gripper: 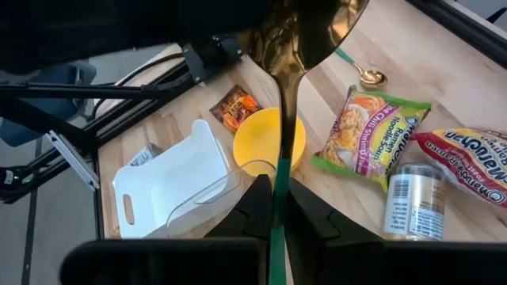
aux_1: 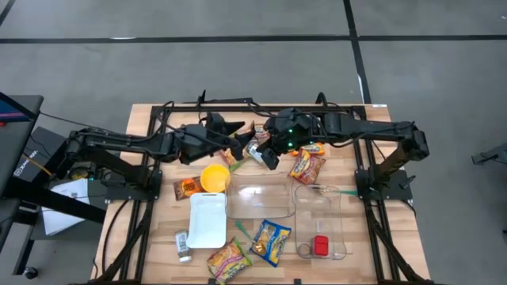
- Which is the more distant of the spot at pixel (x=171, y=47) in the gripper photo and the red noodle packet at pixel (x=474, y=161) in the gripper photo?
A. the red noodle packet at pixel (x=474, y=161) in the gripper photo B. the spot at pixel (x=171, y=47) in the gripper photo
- B.
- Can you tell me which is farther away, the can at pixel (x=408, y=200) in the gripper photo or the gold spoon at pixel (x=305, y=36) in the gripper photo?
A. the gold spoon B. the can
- B.
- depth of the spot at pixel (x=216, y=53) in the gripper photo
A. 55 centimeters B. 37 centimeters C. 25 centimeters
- A.
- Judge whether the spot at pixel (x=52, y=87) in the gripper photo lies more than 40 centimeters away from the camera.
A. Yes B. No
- A.
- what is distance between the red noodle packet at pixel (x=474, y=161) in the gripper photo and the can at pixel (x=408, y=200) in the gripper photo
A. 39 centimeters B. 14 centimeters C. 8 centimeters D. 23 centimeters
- C.
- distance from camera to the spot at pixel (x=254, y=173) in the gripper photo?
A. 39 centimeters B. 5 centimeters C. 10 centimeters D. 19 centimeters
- A.
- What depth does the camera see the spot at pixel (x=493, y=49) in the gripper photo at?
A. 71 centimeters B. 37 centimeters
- B.
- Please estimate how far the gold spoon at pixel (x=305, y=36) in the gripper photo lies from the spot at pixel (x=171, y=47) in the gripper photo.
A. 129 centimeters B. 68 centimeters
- B.
